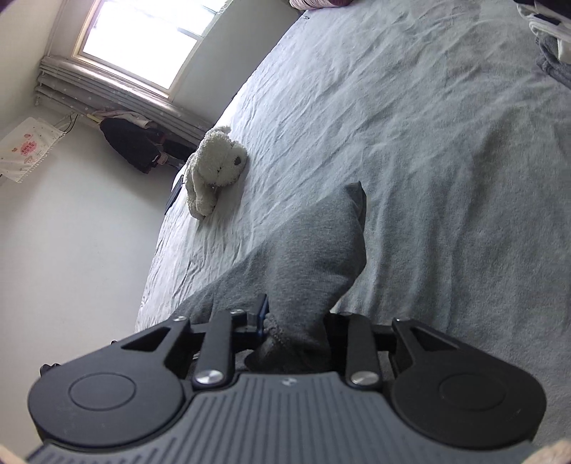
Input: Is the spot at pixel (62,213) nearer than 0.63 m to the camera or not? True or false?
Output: False
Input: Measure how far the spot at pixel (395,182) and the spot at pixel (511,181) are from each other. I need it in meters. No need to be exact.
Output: About 0.10 m
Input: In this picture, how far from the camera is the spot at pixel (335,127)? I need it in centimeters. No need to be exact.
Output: About 34 cm
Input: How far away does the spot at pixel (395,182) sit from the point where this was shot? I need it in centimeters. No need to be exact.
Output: About 21 cm
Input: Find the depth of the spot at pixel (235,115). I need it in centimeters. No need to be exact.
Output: About 100 cm
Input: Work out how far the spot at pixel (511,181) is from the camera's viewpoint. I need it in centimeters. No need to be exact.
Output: About 13 cm
